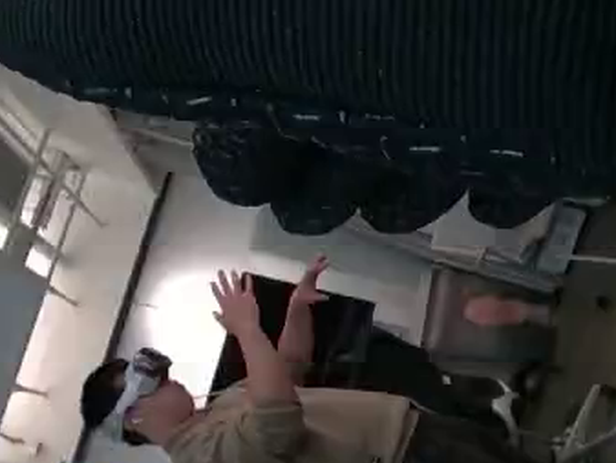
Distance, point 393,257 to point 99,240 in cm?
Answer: 172 centimeters.
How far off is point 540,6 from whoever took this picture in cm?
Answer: 10 centimeters.
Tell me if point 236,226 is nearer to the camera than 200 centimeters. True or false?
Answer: False.
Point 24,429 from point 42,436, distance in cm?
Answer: 11 centimeters.
